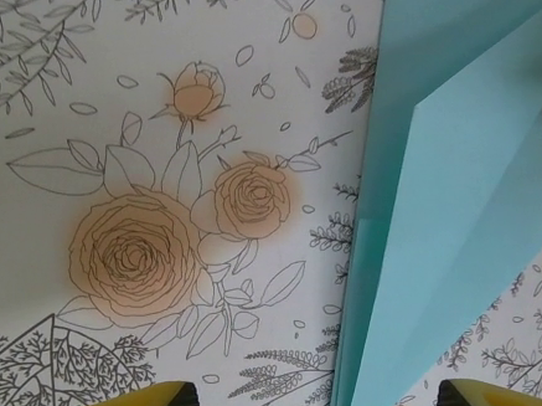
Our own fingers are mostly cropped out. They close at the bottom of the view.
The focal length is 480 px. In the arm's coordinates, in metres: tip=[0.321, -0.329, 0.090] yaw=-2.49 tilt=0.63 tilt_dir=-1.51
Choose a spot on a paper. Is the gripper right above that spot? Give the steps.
Paper: at (452, 266)
Where the gripper would land: (234, 340)
Error right in the picture ≈ 0.085 m
Error up in the picture ≈ 0.023 m
Picture right, in the arm's axes = (cos(yaw), sin(yaw)) = (cos(-2.49), sin(-2.49)) = (-0.795, -0.606)
Picture up, in the arm's axes = (-sin(yaw), cos(yaw)) = (0.606, -0.795)
Move = error right × picture right + error up × picture up = 0.085 × (-0.795, -0.606) + 0.023 × (0.606, -0.795) = (-0.054, -0.070) m
New position = tip + move = (0.321, -0.329) + (-0.054, -0.070) = (0.267, -0.399) m
Length of the move = √((-0.054)² + (-0.070)²) = 0.088 m
Lined up (within 0.02 m)? 0.088 ≥ 0.02, so no
